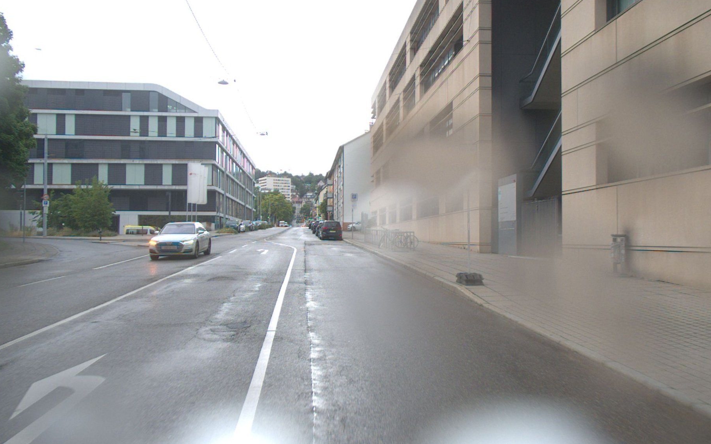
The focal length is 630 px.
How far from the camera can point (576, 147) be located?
1911 centimetres

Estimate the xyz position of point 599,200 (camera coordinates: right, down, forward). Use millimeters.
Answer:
(6809, -589, 17551)

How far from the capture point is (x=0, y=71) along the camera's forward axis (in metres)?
30.7

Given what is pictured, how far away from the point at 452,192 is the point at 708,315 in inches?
1072

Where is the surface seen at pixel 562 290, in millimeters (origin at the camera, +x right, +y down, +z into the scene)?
(4227, 1341, 12880)

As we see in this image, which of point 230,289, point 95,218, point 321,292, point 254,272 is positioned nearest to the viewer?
point 321,292

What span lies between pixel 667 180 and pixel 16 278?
17619 mm

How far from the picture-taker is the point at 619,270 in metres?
16.0

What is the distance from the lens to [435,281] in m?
16.2

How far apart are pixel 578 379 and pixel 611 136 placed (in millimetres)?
12078

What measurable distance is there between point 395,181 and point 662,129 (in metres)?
42.1

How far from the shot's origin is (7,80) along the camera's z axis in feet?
105

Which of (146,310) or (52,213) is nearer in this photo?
(146,310)

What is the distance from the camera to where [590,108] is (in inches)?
717

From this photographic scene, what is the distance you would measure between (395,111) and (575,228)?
4079 cm

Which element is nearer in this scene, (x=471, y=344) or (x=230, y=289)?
(x=471, y=344)

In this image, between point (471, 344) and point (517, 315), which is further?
point (517, 315)

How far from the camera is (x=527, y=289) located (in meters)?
13.2

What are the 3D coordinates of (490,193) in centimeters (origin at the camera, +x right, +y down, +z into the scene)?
(635, -130, 2969)

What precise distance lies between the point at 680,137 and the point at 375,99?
193ft

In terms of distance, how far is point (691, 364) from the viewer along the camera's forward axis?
675 centimetres

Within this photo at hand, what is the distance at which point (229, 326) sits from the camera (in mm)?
9398

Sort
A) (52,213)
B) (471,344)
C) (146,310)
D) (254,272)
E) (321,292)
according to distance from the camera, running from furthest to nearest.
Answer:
(52,213) > (254,272) > (321,292) > (146,310) > (471,344)
